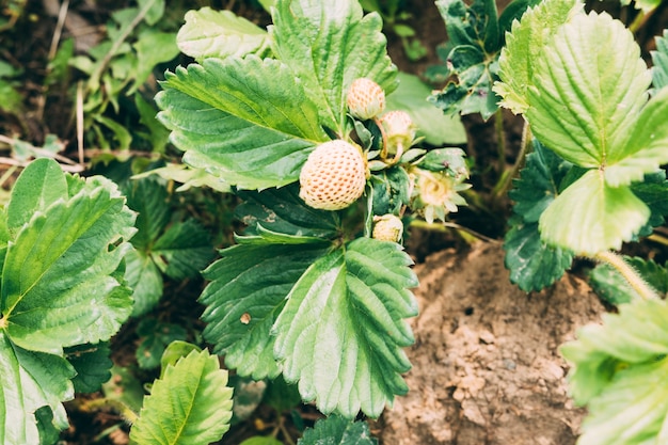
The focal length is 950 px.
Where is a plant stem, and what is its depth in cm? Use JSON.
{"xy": [627, 274], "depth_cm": 32.7}
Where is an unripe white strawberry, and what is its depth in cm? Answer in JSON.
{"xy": [333, 176], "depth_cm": 32.5}
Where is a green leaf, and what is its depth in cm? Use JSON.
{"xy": [349, 328], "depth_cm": 33.4}
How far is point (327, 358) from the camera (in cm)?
33.2
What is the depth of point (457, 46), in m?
0.38
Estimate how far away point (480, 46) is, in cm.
37.9
